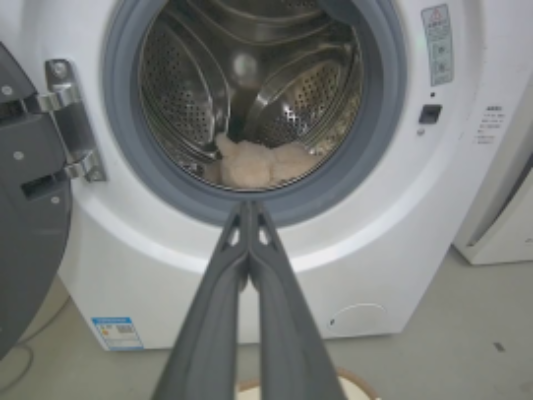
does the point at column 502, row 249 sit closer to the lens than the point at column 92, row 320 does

no

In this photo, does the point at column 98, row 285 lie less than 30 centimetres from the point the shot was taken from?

no

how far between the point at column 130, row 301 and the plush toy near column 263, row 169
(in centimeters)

32.3 centimetres

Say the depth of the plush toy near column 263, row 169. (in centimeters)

52.1 centimetres

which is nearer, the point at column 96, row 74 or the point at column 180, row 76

the point at column 96, row 74

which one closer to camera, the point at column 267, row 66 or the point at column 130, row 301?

the point at column 130, row 301

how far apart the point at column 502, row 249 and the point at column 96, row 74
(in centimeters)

96.9 centimetres

